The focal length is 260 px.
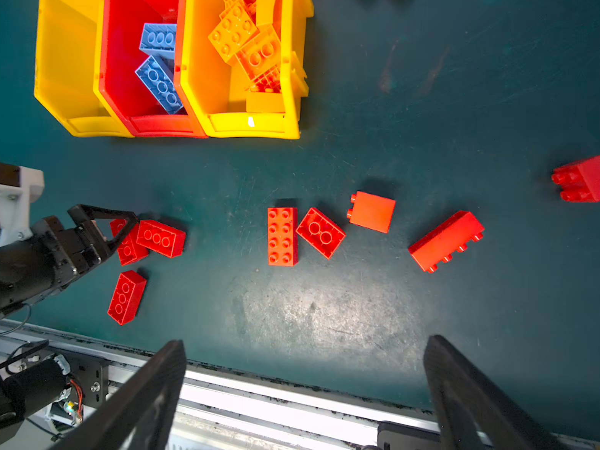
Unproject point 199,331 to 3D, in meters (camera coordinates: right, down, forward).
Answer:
(-0.138, 0.137, 0.360)

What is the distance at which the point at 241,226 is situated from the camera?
334 millimetres

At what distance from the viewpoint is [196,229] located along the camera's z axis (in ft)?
1.157

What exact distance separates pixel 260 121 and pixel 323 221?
4.92 inches

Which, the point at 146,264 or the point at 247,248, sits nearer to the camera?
the point at 247,248

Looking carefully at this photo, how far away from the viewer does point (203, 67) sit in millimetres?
276

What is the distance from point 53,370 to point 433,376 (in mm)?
543

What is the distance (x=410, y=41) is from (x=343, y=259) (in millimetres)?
234

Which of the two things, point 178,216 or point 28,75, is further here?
point 28,75

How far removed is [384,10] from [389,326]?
0.325m

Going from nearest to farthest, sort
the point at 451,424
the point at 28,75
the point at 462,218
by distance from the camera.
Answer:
the point at 451,424, the point at 462,218, the point at 28,75

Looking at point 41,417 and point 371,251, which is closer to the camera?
point 371,251

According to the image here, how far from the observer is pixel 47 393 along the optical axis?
15.03 inches

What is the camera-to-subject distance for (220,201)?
1.115 feet

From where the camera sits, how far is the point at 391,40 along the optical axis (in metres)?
0.272

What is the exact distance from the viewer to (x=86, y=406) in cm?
40.6

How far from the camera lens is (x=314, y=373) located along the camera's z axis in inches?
12.50

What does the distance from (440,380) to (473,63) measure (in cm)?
28.9

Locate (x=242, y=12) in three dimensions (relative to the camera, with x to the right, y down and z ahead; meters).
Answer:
(-0.059, -0.205, 0.250)

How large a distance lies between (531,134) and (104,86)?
46.1 centimetres

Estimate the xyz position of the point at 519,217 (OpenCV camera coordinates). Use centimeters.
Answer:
(21.1, -0.7, 25.2)

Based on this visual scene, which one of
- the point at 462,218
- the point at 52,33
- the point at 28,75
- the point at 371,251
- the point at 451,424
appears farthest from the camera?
the point at 28,75

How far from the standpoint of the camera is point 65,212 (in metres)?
0.422
